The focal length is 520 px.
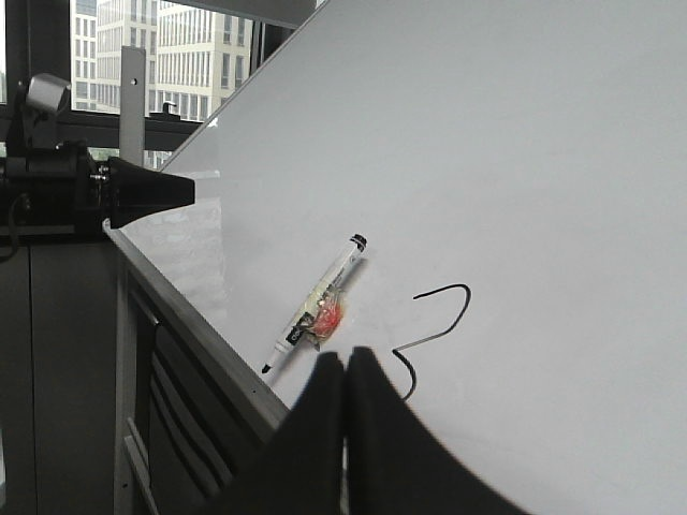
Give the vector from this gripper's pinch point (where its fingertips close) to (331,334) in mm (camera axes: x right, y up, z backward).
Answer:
(-14, -40, -310)

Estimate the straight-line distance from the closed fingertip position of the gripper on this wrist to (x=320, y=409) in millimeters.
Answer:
32

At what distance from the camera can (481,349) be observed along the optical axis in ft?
1.13

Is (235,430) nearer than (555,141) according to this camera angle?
No

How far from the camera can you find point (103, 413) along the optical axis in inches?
43.50

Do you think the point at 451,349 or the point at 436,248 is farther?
the point at 436,248

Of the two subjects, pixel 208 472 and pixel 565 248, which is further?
pixel 208 472

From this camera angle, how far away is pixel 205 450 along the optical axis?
61.2 centimetres

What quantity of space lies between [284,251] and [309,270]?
0.06 metres

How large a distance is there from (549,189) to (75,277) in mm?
902

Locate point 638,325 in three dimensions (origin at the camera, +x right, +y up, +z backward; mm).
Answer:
(165, -45, -301)

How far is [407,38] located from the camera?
676 mm

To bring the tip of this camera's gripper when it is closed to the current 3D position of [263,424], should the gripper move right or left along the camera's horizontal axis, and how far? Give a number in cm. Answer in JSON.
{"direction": "left", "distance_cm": 6.5}

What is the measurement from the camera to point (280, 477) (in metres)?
0.07

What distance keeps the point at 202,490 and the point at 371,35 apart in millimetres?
636

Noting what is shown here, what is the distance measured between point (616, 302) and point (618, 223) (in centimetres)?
6.1

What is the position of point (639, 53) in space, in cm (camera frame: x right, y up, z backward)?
(23.6, 15.6, -42.9)

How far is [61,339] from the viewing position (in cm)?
102.9

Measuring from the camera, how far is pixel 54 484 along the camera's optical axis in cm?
110.2

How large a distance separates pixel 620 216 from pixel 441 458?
329 millimetres

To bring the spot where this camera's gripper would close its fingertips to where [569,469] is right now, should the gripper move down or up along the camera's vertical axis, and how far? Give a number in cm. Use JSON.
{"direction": "down", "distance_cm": 8.3}

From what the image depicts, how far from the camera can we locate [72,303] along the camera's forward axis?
101.4cm

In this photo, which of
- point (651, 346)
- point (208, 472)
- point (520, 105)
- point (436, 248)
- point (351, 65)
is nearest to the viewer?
point (651, 346)

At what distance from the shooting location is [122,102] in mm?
862

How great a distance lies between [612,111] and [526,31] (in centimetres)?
16.7

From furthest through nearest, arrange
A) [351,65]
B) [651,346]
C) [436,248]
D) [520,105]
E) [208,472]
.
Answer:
1. [351,65]
2. [208,472]
3. [520,105]
4. [436,248]
5. [651,346]

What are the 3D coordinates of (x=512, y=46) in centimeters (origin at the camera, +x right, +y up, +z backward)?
(16.6, 20.1, -53.2)
